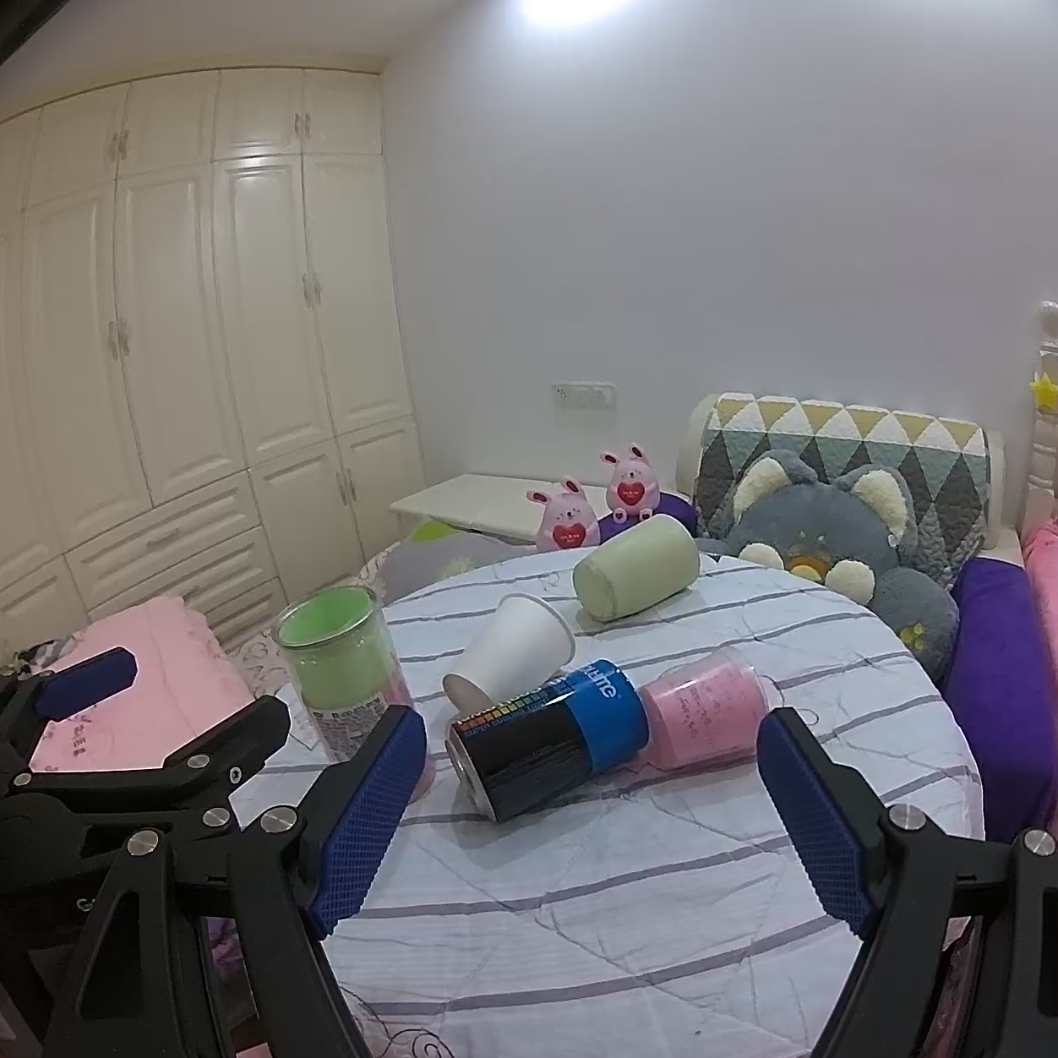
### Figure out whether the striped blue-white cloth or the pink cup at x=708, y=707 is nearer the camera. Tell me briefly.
That would be the striped blue-white cloth.

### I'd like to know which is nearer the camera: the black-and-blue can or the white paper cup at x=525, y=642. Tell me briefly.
Pretty sure it's the black-and-blue can.

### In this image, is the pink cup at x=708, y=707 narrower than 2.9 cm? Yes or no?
No.

